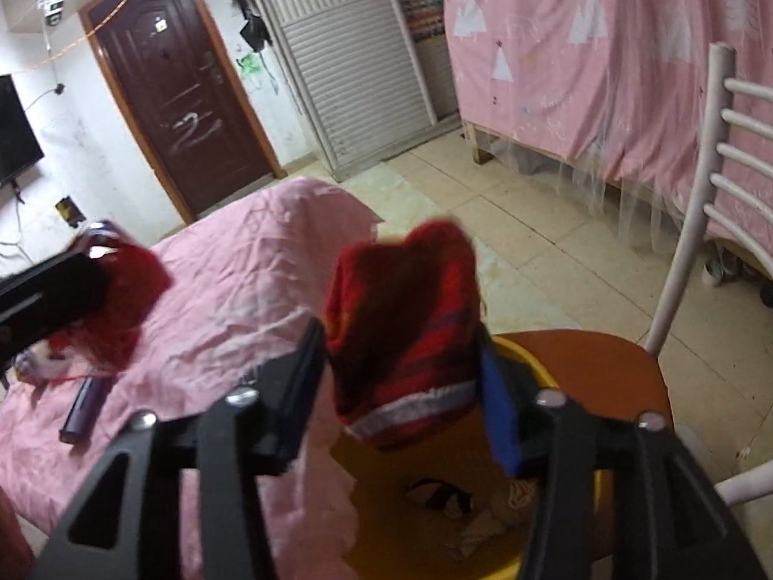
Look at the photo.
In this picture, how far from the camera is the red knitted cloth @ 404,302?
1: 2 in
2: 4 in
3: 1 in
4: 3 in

2

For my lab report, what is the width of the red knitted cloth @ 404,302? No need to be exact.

2 in

